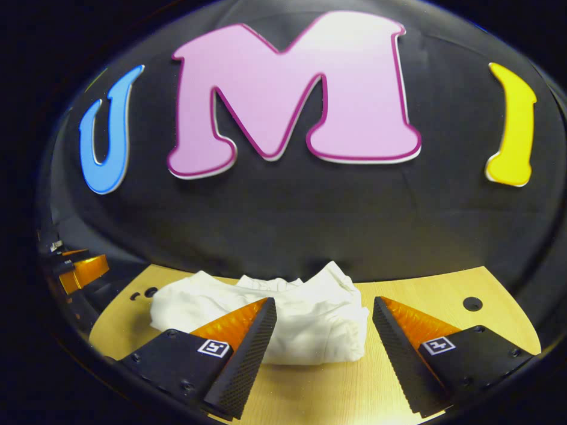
Question: Along the viewing direction, how far away is pixel (300, 85)? (in millimetres)
Answer: 201

Question: Give me the depth of pixel (340, 171). (in millimetres)
Answer: 264

Question: Pick the farther one: pixel (394, 353) or pixel (223, 249).
Answer: pixel (223, 249)

